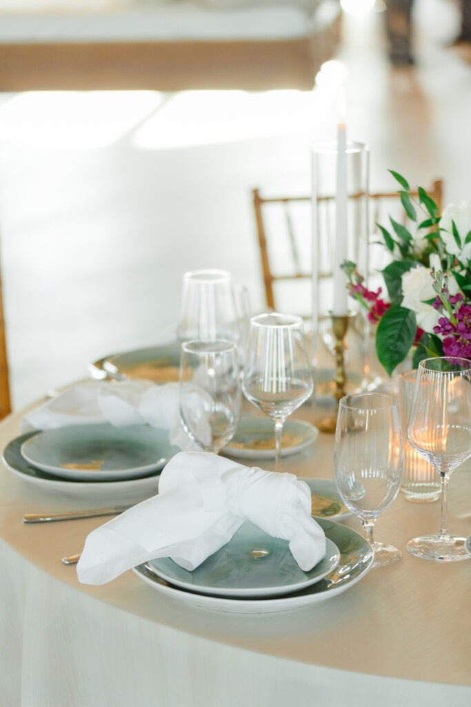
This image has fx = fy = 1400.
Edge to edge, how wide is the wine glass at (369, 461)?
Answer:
0.08 m.
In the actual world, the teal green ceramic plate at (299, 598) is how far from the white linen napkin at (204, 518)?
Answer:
0.16 m.
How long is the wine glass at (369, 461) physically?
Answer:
0.19 m.
